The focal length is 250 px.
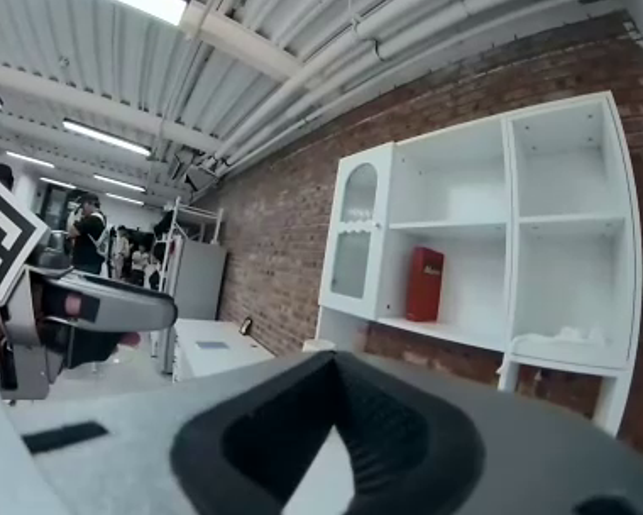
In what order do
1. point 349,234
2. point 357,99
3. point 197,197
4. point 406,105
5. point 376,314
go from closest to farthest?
point 376,314
point 349,234
point 406,105
point 357,99
point 197,197

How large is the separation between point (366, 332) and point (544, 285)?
31.51 inches

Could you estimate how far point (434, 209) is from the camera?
37.85 inches

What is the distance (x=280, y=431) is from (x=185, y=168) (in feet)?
13.560

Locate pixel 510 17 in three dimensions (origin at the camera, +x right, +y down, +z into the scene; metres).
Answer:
(0.770, -0.989, 0.621)

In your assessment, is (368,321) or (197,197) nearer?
(368,321)

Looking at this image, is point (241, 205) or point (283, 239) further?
point (241, 205)

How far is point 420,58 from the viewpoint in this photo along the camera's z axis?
995 mm

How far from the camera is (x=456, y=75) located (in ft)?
3.251

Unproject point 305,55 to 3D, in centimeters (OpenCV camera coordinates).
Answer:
(-14.4, -140.8, 148.0)

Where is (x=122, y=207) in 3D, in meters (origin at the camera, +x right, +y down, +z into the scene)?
(-3.741, -0.841, 4.157)

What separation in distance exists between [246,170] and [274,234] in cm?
134.4

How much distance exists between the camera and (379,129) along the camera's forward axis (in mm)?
1356

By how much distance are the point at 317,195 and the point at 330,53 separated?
0.895 meters

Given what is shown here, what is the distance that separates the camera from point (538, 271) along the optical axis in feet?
2.101

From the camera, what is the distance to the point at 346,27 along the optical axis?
3.894 feet

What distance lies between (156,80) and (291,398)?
2.957 metres

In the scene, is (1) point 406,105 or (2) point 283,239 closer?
(1) point 406,105

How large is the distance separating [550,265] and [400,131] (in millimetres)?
995

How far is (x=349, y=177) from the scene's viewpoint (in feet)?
3.361

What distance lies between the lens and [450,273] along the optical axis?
88.1 centimetres

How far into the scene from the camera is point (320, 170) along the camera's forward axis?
174.1 cm

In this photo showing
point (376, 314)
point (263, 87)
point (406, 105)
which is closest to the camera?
point (376, 314)
